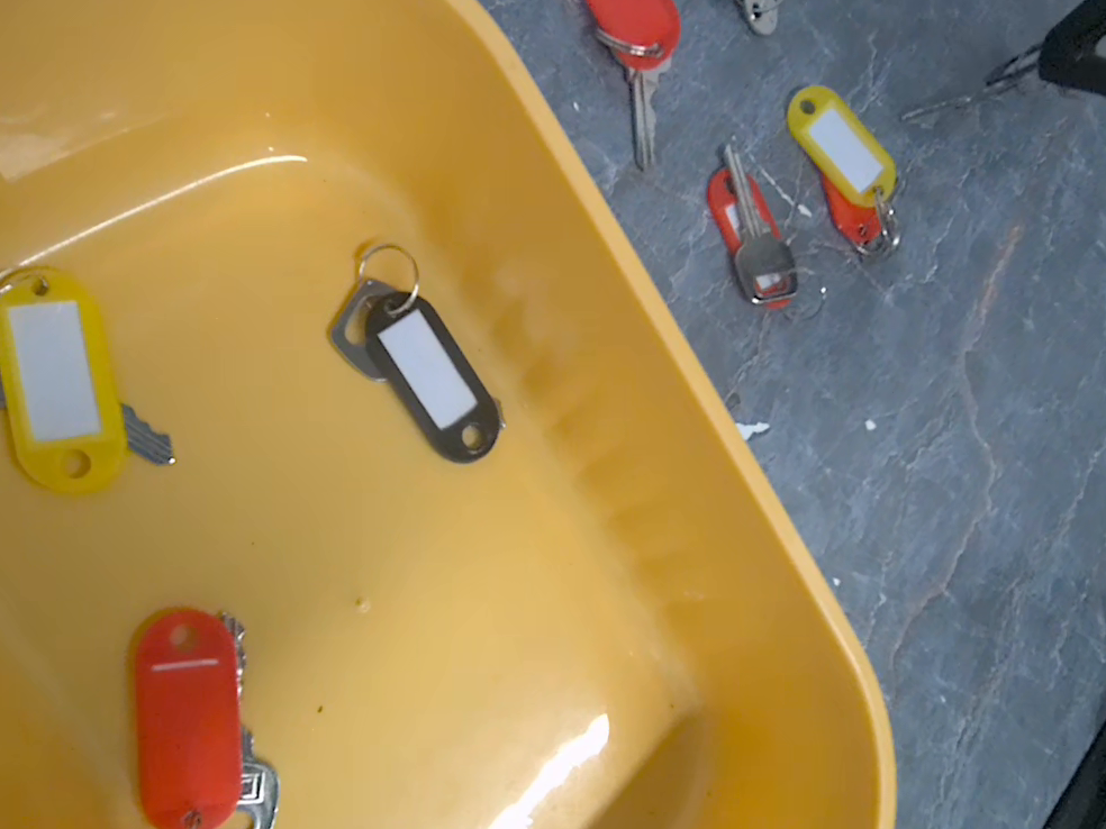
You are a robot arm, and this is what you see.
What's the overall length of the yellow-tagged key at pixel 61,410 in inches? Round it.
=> 2 inches
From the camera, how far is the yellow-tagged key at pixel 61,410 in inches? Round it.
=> 7 inches
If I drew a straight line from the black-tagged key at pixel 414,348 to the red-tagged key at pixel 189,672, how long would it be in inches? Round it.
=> 4 inches
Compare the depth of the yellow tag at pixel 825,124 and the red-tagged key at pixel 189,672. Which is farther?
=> the yellow tag
